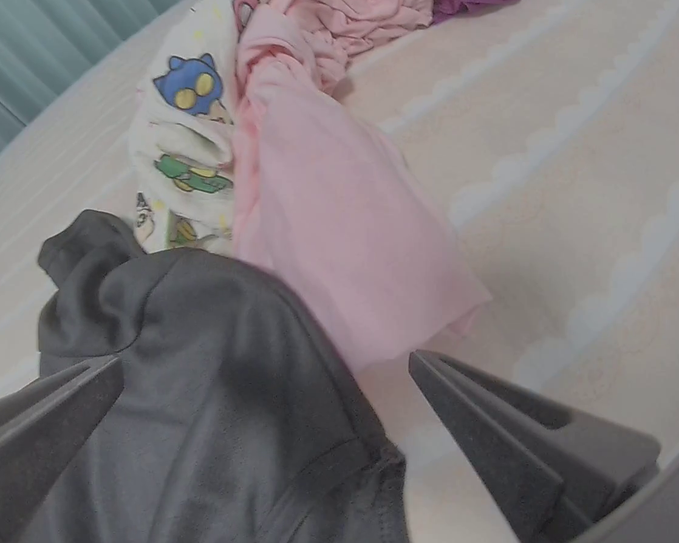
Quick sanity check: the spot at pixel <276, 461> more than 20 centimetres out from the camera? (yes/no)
No

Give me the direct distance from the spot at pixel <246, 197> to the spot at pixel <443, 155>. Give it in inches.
4.4 inches

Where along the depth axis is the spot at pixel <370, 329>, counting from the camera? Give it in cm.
11.2 centimetres

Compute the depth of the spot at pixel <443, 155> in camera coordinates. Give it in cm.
17.2 centimetres

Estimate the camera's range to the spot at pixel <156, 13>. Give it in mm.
832 millimetres

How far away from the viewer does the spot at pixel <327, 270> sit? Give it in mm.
119 millimetres

